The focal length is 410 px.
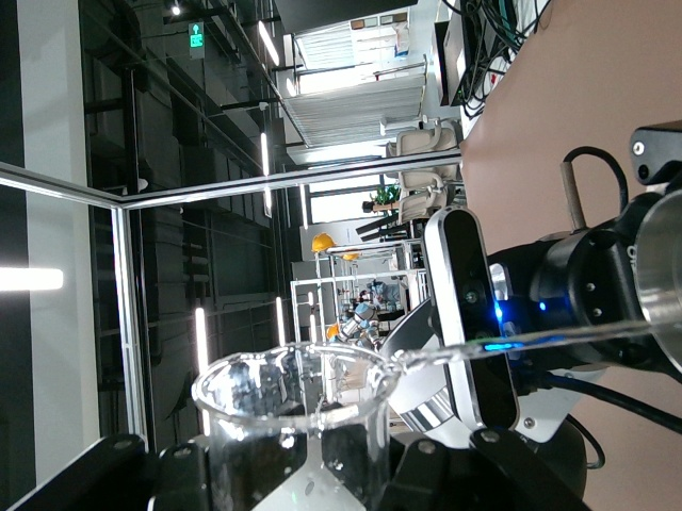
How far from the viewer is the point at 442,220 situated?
0.618 ft

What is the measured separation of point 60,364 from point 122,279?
57.05 inches

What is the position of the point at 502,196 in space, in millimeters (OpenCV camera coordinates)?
(353, -135, 912)

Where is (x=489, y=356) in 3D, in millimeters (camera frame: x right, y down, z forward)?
(65, 44, 182)

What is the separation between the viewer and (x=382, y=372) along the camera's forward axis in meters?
0.12

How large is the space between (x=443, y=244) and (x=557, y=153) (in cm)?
53.2

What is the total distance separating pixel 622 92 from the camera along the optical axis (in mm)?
443

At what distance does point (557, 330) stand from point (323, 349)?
0.355 feet

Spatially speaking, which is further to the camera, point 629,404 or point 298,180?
point 298,180

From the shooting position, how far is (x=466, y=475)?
9.8 cm

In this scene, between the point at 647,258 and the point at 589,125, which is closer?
the point at 647,258

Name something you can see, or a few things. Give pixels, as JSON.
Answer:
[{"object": "beaker", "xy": [290, 409]}, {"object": "thin clear stream", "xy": [532, 343]}]

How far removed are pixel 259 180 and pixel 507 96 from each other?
801 mm

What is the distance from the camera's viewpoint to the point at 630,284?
6.06 inches

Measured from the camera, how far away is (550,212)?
2.181ft

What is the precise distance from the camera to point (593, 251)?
163mm

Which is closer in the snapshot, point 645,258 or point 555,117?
point 645,258

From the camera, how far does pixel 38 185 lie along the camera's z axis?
3.604 feet
